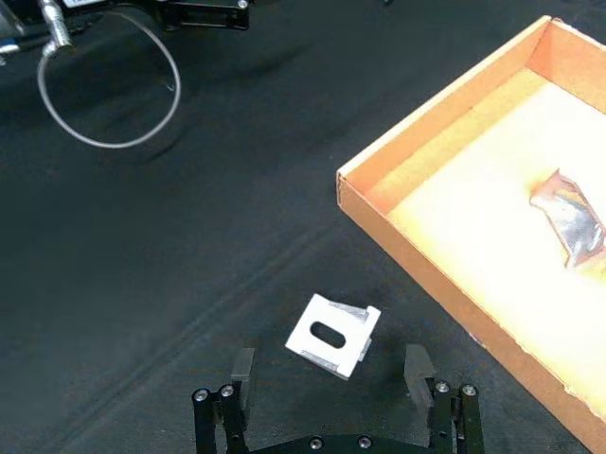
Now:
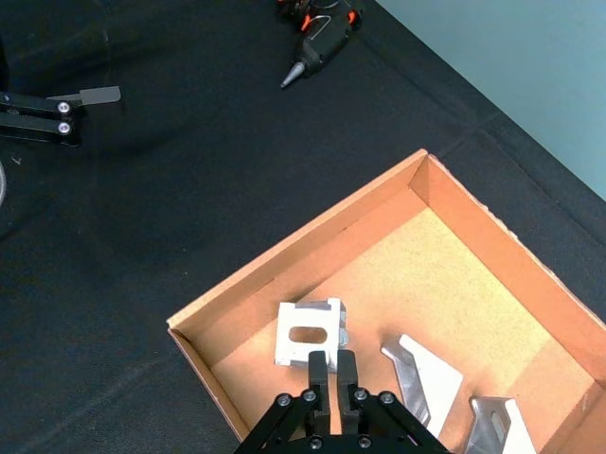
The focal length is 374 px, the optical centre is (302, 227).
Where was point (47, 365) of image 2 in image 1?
[227, 237]
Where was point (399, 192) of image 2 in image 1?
[517, 72]
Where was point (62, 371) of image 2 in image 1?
[241, 240]
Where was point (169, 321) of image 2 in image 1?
[339, 170]
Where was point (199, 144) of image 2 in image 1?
[318, 58]
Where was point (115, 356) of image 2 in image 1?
[282, 226]
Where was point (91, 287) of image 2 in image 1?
[250, 176]
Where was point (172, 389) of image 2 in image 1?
[339, 248]
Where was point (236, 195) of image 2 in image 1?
[361, 93]
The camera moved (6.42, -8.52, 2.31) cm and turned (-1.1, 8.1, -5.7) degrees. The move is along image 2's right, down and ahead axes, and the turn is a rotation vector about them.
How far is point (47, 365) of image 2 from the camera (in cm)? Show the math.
Same point in image 1: (227, 237)
Lens distortion: small
Corrected for the turn = (227, 237) rotated by (1.1, -8.1, 5.7) degrees = (170, 220)
Disparity in y = 220 - 365 = -145 px
Pixels from centre = 220 - 227 = -7 px
Depth = (focal length × move down - pixels from centre × move ahead) / disparity = (374 × (-8.52) - (-7) × 2.31) / (-145) = (-3186.48 - (-16.17)) / (-145) = -3170.31 / (-145) = 21.9 cm
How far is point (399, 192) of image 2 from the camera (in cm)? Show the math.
Same point in image 1: (517, 72)
Lens distortion: small
Corrected for the turn = (517, 72) rotated by (1.1, -8.1, 5.7) degrees = (466, 93)
Disparity in y = 93 - 192 = -99 px
Pixels from centre = 93 - 227 = -134 px
Depth = (focal length × move down - pixels from centre × move ahead) / disparity = (374 × (-8.52) - (-134) × 2.31) / (-99) = (-3186.48 - (-309.54)) / (-99) = -2876.94 / (-99) = 29.1 cm
